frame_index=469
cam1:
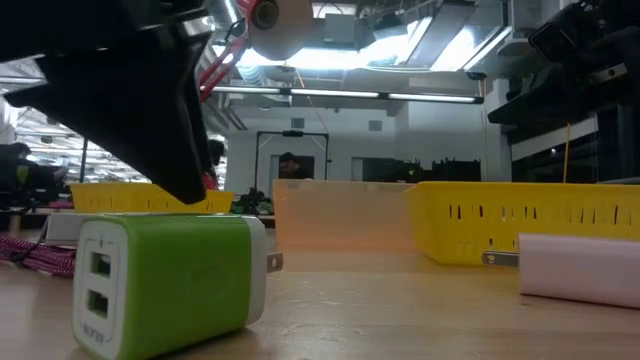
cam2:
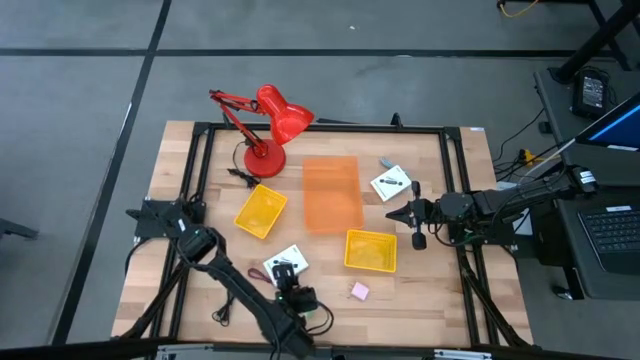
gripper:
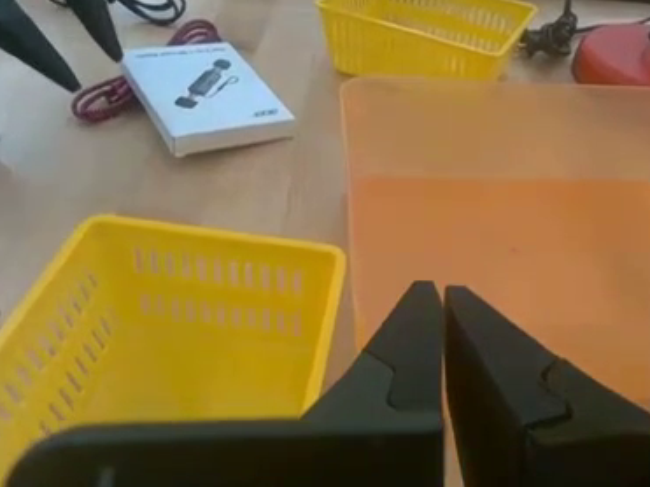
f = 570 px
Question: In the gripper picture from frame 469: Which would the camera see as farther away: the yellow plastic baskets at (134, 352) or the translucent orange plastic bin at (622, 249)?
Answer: The translucent orange plastic bin.

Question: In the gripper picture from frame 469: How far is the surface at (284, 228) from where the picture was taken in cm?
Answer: 33.3 cm.

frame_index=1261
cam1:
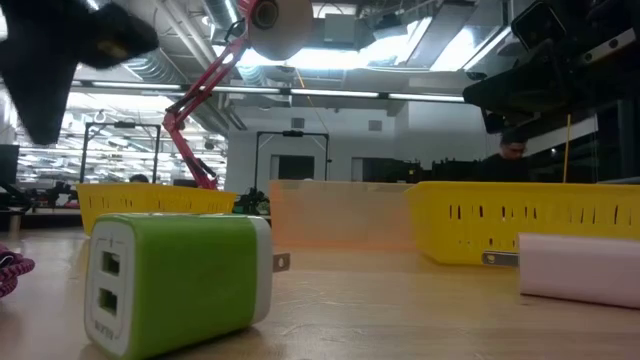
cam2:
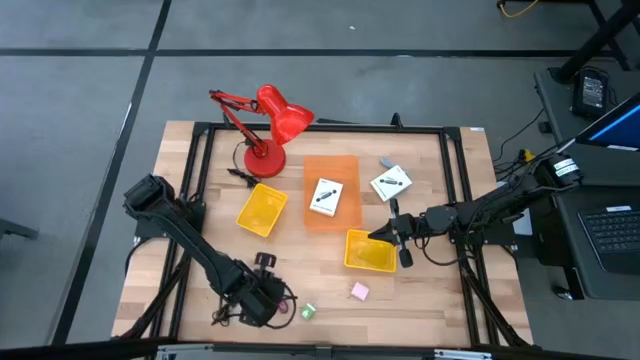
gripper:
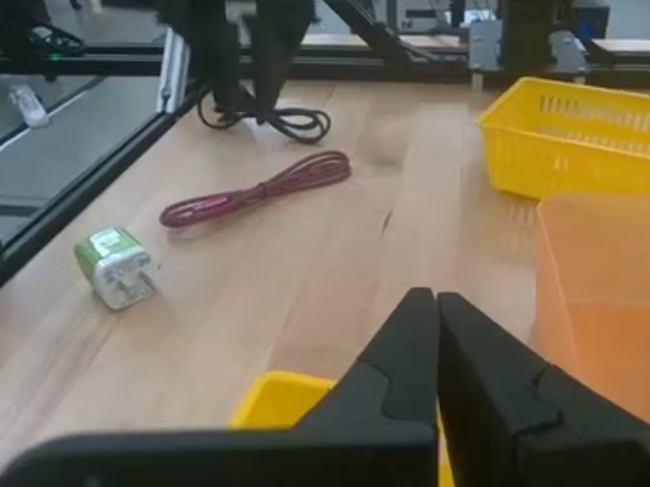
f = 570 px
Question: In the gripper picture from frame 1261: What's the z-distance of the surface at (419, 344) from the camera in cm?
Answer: 8.0 cm.

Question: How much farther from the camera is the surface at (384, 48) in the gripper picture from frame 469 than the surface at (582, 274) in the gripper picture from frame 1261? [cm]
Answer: 12.5 cm.

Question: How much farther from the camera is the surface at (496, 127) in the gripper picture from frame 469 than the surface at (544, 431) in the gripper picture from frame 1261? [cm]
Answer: 29.3 cm.

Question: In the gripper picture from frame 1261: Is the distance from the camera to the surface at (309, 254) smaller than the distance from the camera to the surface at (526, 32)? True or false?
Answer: True.

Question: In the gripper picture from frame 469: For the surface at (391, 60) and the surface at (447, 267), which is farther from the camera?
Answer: The surface at (391, 60).

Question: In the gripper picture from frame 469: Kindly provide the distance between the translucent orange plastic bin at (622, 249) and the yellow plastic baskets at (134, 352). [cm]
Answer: 27.6 cm.

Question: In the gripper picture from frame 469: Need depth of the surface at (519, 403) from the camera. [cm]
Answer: 6.4 cm.

